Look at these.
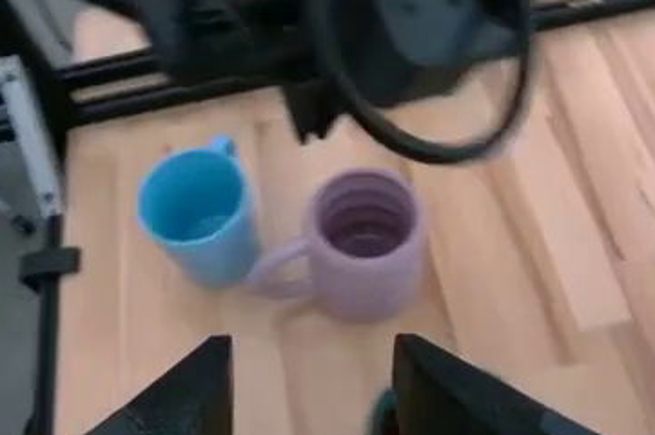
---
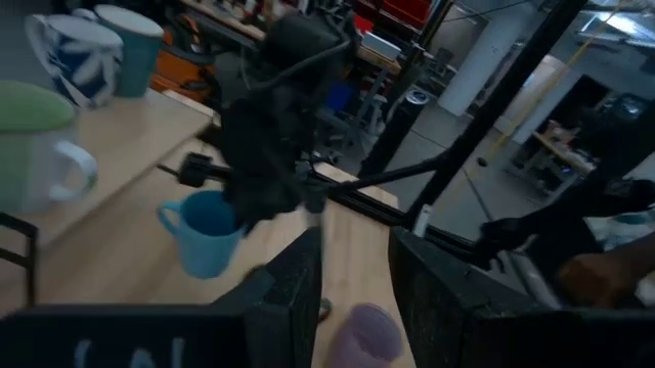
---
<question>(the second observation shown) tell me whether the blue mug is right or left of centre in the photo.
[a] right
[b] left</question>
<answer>b</answer>
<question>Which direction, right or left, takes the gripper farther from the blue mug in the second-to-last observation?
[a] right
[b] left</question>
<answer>a</answer>
